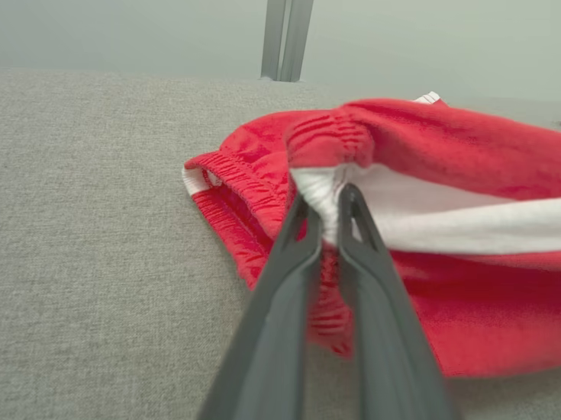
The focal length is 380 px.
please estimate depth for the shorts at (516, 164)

Roughly 10.3 cm

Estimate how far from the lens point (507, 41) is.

Roughly 72.8 cm

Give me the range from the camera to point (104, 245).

Roughly 20.9 cm

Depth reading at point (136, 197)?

Roughly 23.6 cm

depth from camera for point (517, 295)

Roughly 12.8 cm

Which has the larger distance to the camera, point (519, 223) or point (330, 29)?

Point (330, 29)

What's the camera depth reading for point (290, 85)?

Roughly 40.8 cm

